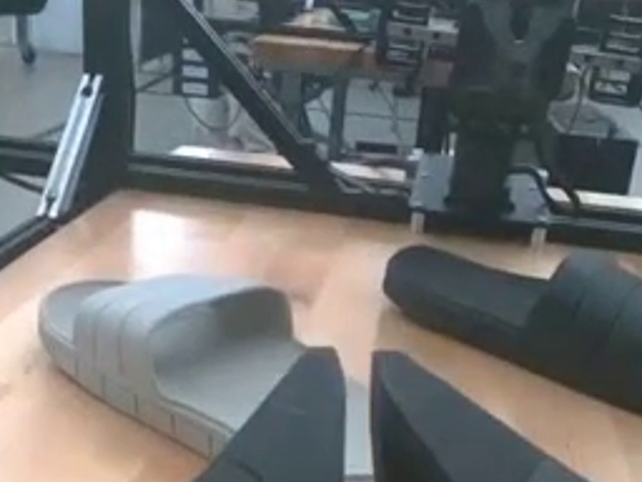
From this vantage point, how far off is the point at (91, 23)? Somewhere near 752 millimetres.
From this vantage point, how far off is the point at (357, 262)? Somewhere near 660 millimetres.
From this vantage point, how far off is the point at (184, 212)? Somewhere near 744 millimetres.
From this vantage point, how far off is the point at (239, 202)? Somewhere near 787 millimetres.
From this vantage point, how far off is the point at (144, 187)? Somewhere near 798 millimetres.
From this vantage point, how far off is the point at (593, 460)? Somewhere near 422 millimetres.
